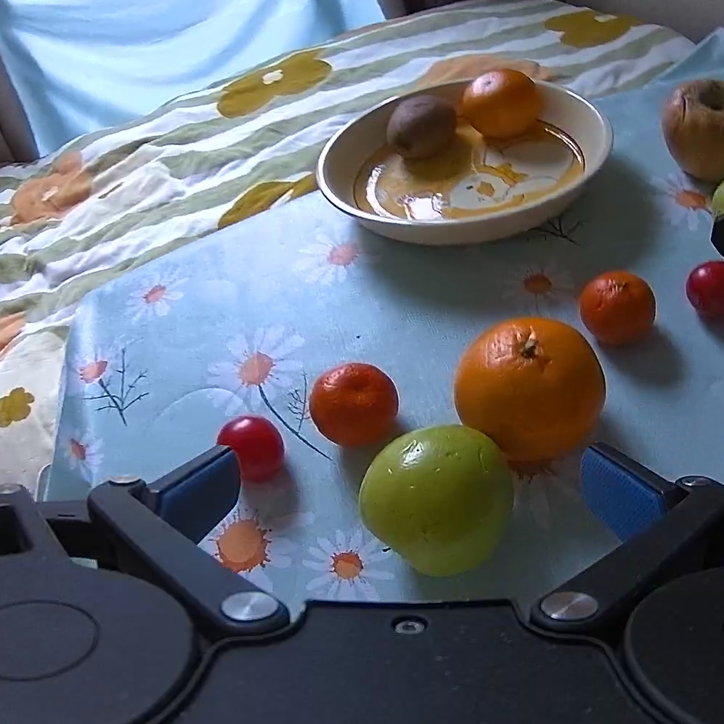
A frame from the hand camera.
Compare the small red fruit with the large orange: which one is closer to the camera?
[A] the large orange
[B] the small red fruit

[A] the large orange

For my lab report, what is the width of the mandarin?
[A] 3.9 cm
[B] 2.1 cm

[A] 3.9 cm

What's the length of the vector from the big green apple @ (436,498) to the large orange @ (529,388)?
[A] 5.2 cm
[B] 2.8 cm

[A] 5.2 cm

